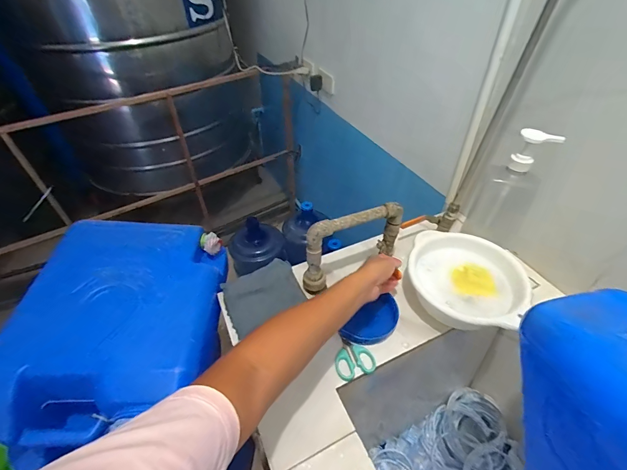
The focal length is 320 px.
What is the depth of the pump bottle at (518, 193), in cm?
60.3
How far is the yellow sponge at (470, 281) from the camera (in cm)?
60.2
